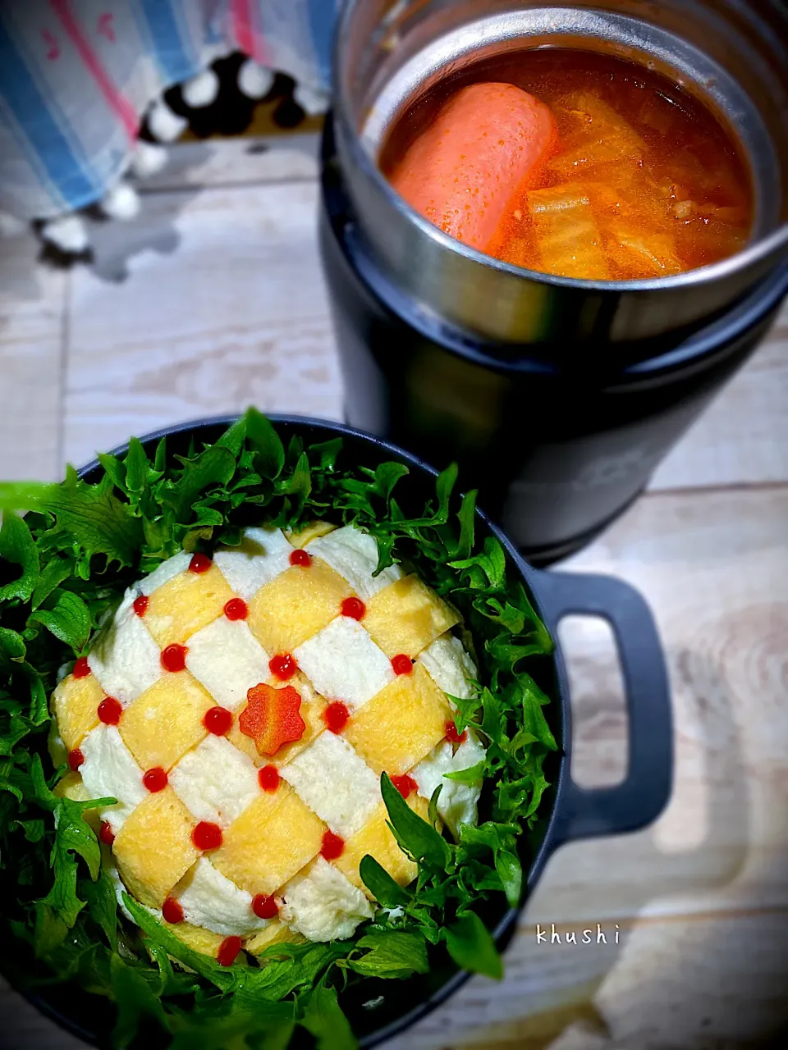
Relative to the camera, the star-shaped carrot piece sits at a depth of 30.6 cm.
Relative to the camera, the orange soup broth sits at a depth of 31.4 cm.
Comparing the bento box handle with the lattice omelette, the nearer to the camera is the lattice omelette.
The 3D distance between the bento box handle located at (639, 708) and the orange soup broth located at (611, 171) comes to 13.9 cm.
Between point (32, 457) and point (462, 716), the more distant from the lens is point (32, 457).
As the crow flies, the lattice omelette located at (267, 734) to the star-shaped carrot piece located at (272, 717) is 0.4 cm.
